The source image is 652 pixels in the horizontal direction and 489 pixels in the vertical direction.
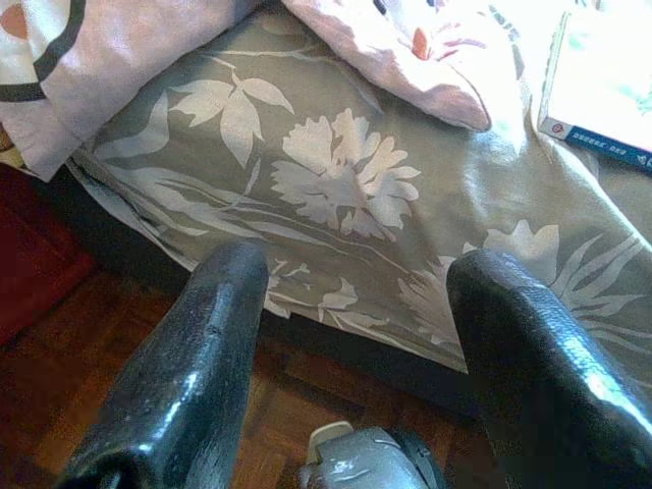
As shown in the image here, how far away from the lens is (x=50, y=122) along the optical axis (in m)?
0.275

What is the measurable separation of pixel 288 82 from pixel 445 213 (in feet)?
0.456

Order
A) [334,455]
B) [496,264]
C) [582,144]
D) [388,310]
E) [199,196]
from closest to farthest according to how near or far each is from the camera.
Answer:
[496,264] < [334,455] < [582,144] < [199,196] < [388,310]

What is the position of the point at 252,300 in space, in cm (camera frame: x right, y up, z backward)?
(-1.5, -1.1, -8.1)

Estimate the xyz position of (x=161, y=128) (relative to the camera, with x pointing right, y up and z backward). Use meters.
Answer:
(-0.125, 0.087, -0.302)

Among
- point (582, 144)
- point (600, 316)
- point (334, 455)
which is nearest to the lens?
point (334, 455)

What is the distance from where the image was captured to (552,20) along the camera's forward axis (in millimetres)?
332

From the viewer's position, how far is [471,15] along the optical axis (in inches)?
11.55

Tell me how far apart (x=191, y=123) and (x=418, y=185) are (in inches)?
6.54

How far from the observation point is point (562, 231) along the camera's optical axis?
0.257m

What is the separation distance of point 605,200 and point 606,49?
13.8 cm

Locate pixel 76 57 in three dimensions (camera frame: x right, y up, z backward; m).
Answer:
(-0.162, 0.121, -0.259)

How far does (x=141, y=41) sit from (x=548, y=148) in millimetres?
270

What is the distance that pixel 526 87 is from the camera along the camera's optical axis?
28.2 cm

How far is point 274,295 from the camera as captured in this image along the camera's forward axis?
438 millimetres

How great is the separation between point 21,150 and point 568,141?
36.8 centimetres

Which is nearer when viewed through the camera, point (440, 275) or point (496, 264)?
point (496, 264)

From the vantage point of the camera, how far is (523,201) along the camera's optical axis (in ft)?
0.856

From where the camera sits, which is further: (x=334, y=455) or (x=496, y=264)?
(x=334, y=455)

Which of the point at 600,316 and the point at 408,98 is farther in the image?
the point at 600,316

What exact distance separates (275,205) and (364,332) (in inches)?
7.04

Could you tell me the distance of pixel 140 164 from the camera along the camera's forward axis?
0.338 m

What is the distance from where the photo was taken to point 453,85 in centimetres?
24.7
